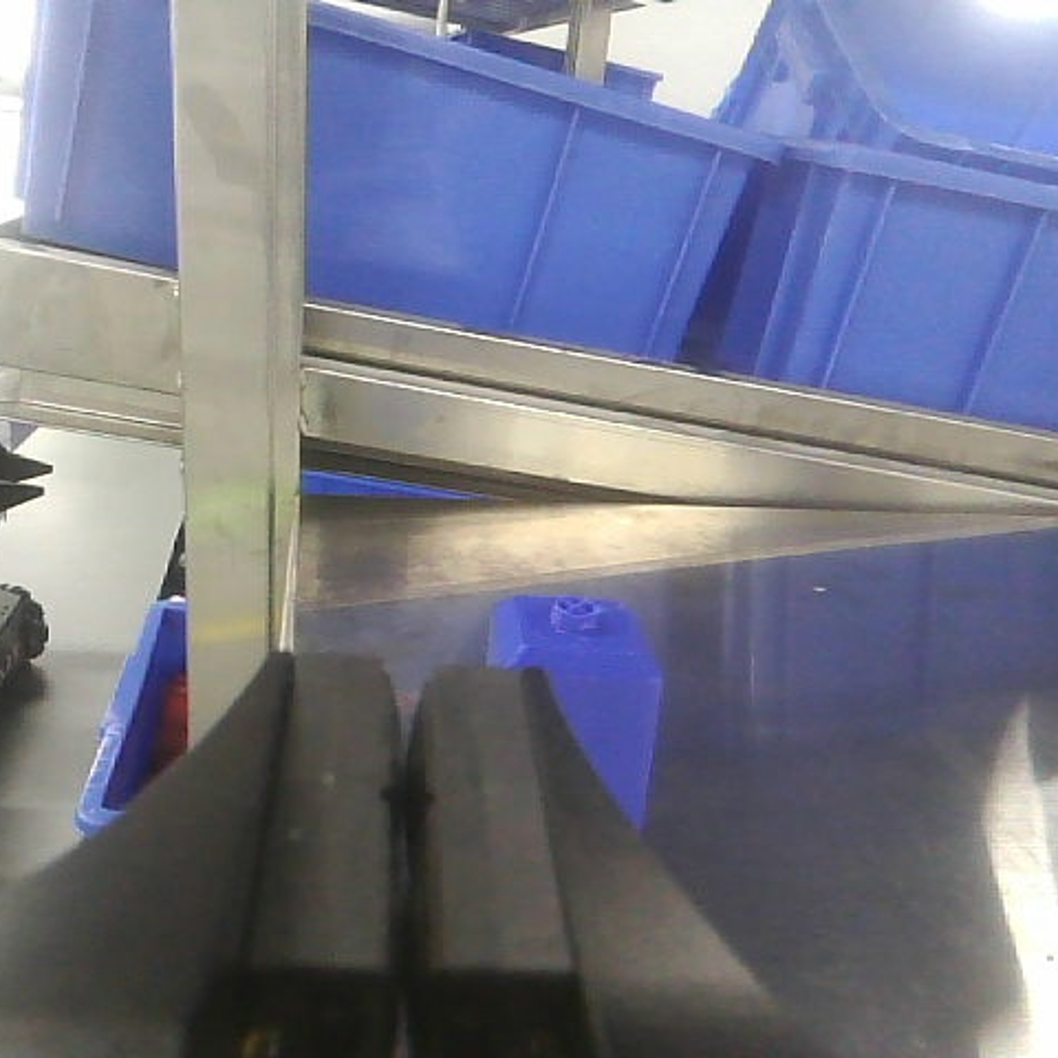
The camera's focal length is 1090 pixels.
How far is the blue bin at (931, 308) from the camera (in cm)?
65.7
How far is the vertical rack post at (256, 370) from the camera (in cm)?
57.4
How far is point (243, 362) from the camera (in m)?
0.577
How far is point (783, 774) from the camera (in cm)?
37.6
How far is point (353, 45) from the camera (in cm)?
63.1
